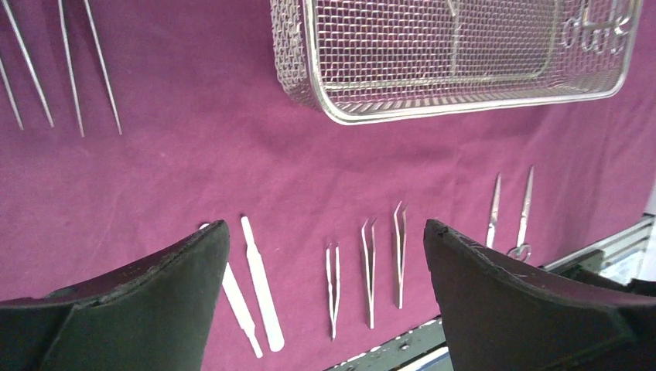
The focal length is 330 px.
How far ahead along the tool axis is the tweezers seen at (399,226) from the TCP? Report lengths in centimeters. Number only.
9.0

State whether the tweezers seen at (399,226) appears left or right of the gripper.
right

